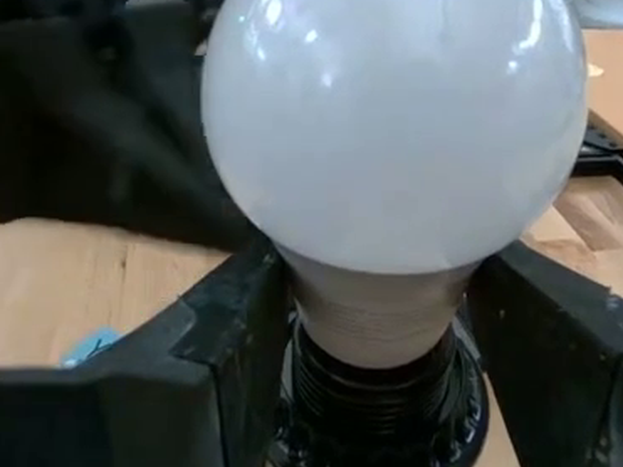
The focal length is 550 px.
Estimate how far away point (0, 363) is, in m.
0.343
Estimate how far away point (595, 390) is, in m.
0.064
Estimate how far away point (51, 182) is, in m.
0.153
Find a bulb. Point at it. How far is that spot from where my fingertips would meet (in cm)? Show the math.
Where the fingertips would meet: pixel (379, 260), depth ≈ 10.9 cm
Bulb: pixel (392, 88), depth ≈ 6.3 cm
Ahead = object depth - fingertip depth = 6.3 - 10.9 = -4.6 cm
Right of the fingertips ≈ -0.3 cm
Down from the fingertips ≈ -2.8 cm
Total distance = √(ahead² + right² + down²) = √((-4.6)² + (-0.3)² + (-2.8)²) = 5.4 cm
